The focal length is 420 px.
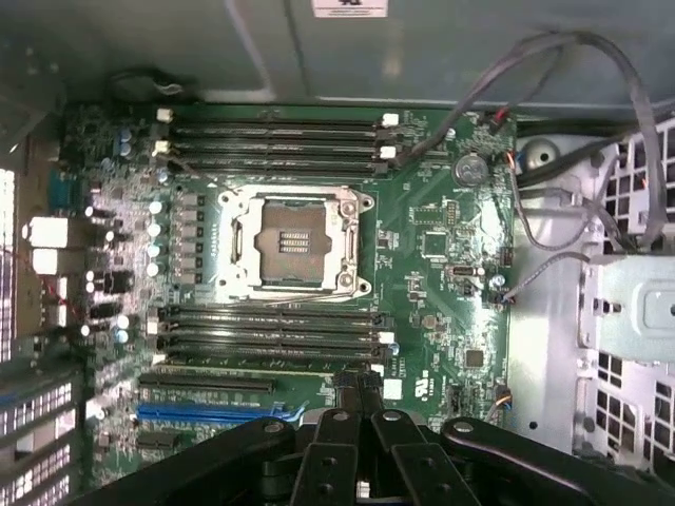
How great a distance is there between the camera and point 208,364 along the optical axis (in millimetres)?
280

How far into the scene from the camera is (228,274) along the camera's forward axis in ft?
0.911

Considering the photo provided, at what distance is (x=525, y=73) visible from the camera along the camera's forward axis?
0.224m

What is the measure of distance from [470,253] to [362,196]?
8.1 cm

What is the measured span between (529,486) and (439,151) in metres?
0.224

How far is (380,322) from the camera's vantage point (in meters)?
0.266

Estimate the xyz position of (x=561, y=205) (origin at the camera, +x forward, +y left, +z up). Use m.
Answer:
(0.285, -0.156, 0.037)

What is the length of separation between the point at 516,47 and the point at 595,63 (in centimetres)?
5.3

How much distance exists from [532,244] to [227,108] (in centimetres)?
22.4

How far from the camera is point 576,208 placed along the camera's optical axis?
0.932 feet

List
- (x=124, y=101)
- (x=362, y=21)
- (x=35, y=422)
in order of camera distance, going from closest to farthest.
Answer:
(x=362, y=21) < (x=35, y=422) < (x=124, y=101)

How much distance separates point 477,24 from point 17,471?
330mm

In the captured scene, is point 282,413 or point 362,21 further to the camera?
point 282,413

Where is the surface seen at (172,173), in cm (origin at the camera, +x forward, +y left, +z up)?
(27.9, 11.1, 5.7)

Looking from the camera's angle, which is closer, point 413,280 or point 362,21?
point 362,21

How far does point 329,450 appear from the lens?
88mm

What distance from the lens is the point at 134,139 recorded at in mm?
280

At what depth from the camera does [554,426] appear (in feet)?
0.944

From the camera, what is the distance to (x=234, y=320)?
0.910 ft

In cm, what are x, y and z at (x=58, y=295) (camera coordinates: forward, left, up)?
(26.9, 18.2, -2.5)

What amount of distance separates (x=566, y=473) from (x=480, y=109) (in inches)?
9.40

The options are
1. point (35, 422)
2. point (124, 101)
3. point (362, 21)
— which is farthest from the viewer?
point (124, 101)
